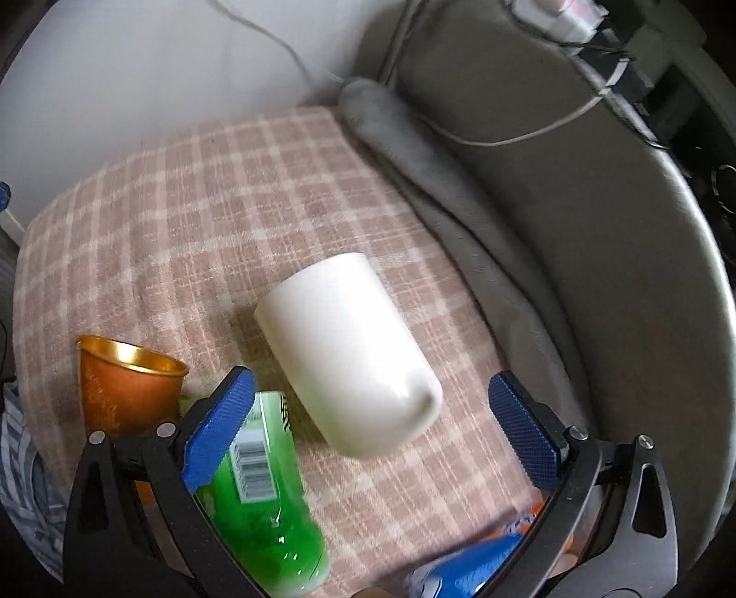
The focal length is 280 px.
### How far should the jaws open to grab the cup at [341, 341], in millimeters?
Just about 66 mm.

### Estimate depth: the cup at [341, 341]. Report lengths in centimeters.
Close to 12.4 cm.

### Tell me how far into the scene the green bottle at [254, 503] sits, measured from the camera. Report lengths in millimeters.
Looks like 94 mm.

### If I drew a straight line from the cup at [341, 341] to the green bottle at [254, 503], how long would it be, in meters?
About 0.089 m apart.

